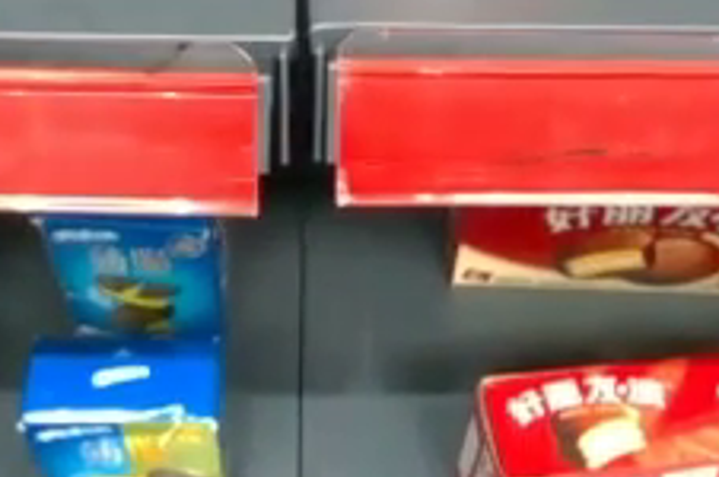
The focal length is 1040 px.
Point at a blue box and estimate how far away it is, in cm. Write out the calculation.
Position in the image: (122, 395)
Endpoints: (20, 426), (217, 426)
Apparent span = 217 - 20 = 197 px
Actual span ~ 9.3 cm
Distance from the camera = focal length * actual span / apparent span = 1040 * 9.3 / 197 = 49.1 cm
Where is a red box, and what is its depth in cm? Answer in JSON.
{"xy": [637, 453], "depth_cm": 49.2}
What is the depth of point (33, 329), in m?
0.632
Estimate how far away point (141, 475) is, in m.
0.530
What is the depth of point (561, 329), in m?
0.641
